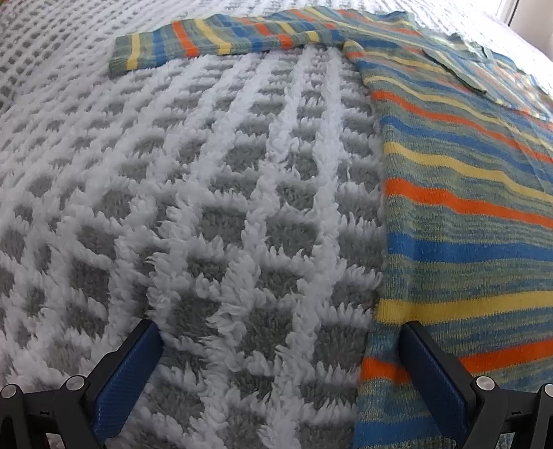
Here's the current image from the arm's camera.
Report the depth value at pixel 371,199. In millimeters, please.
It's about 122 mm away.

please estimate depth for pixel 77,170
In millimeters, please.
Depth: 125 mm.

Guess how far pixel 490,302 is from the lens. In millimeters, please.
92 mm, roughly.

